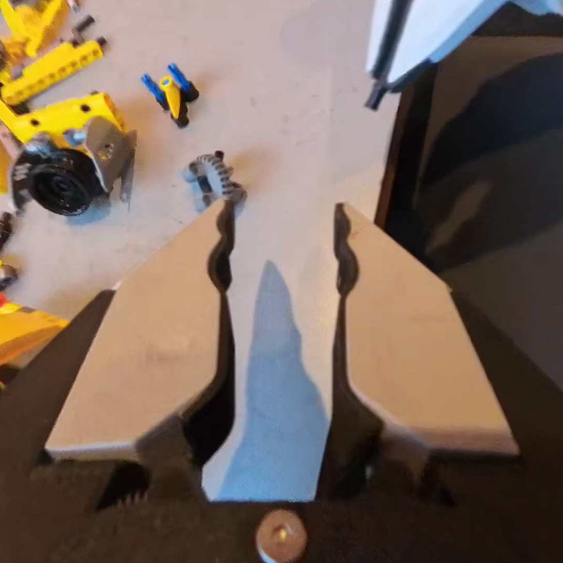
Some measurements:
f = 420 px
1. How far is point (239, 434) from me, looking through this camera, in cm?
Around 17.8cm.
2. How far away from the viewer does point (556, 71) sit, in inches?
10.5in.
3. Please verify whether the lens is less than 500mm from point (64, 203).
yes
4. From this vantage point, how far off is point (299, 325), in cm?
It's roughly 18.2cm from the lens.
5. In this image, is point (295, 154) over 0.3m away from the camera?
no
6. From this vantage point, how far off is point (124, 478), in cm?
I'd estimate 6.5cm.
